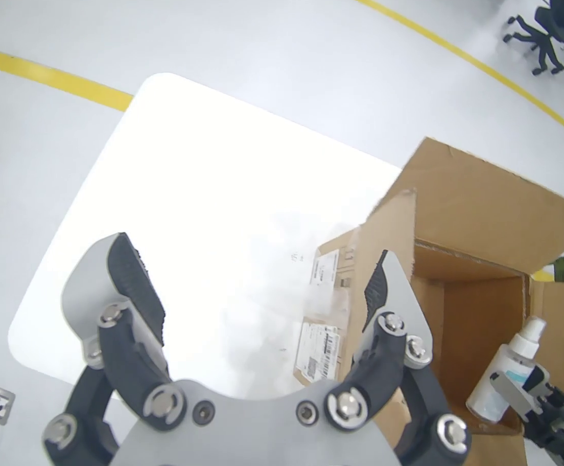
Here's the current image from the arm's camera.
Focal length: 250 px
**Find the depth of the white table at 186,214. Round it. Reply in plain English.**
Estimated at 0.43 metres.

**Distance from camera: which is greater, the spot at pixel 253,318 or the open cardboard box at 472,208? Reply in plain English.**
The spot at pixel 253,318 is further.

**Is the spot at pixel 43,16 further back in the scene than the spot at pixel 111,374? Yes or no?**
yes

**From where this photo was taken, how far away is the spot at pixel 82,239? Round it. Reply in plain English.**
It's about 0.37 metres away.

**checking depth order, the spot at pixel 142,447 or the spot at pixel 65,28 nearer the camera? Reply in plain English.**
Closer: the spot at pixel 142,447

